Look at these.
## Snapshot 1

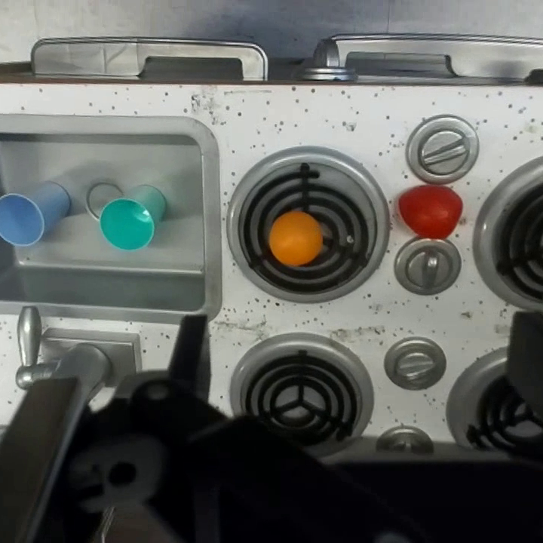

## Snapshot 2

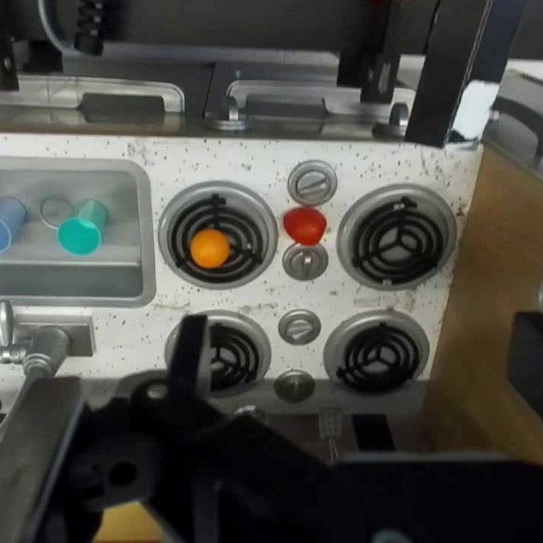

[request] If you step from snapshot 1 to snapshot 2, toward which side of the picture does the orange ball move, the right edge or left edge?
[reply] left edge
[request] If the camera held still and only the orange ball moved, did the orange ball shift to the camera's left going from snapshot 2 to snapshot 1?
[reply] no
